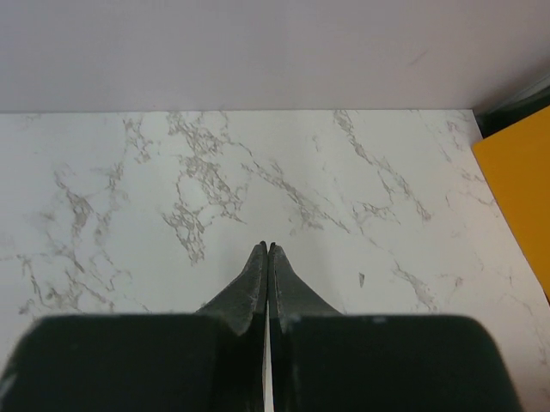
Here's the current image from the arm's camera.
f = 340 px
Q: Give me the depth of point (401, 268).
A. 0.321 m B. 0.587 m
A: A.
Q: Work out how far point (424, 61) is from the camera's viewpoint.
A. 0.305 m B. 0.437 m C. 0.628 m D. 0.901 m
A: A.
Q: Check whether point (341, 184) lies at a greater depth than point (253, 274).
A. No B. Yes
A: B.
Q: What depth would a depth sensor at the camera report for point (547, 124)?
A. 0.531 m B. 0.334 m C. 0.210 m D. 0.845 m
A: B.
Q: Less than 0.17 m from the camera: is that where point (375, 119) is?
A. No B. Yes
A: A.
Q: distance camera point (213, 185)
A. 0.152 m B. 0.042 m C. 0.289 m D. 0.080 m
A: C.
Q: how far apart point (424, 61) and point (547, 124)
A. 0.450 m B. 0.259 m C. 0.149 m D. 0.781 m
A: C.
